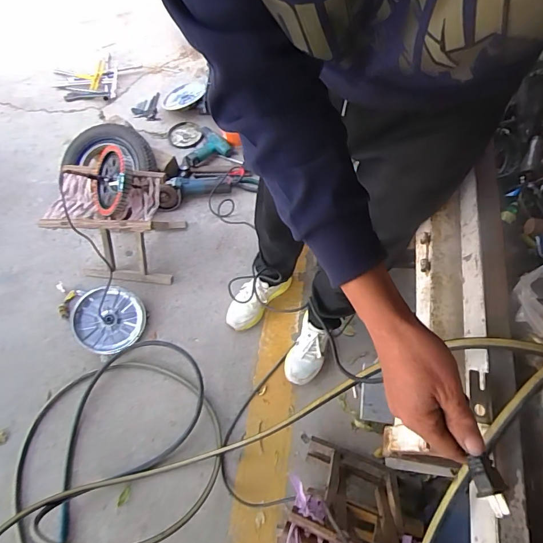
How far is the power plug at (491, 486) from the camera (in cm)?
30.7
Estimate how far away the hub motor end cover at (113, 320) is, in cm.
116.8
